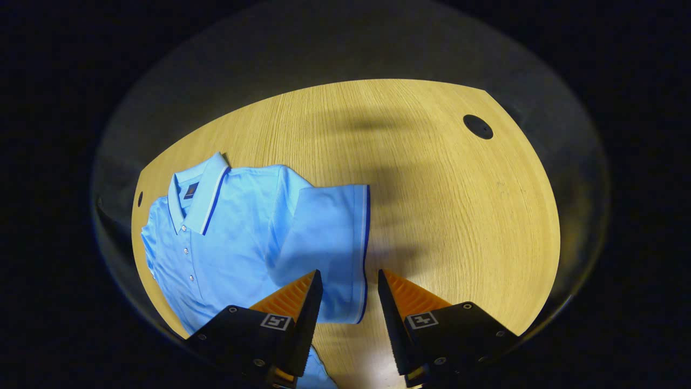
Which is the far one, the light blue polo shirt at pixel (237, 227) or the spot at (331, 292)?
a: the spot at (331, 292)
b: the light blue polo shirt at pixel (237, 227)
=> b: the light blue polo shirt at pixel (237, 227)
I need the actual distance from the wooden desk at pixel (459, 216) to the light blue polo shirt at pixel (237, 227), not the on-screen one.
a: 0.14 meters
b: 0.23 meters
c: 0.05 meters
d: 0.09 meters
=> b: 0.23 meters
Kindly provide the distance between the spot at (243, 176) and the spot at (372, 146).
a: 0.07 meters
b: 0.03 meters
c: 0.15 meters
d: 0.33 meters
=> c: 0.15 meters
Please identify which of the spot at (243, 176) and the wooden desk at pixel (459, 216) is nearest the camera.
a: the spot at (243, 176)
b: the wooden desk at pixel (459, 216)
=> b: the wooden desk at pixel (459, 216)
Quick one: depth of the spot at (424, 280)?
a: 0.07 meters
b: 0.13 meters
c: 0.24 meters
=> b: 0.13 meters
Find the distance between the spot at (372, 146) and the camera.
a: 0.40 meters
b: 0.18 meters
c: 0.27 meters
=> b: 0.18 meters
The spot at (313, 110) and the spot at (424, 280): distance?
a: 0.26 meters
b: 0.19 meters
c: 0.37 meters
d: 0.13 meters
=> a: 0.26 meters
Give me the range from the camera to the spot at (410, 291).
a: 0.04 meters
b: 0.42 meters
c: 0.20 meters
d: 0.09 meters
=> d: 0.09 meters
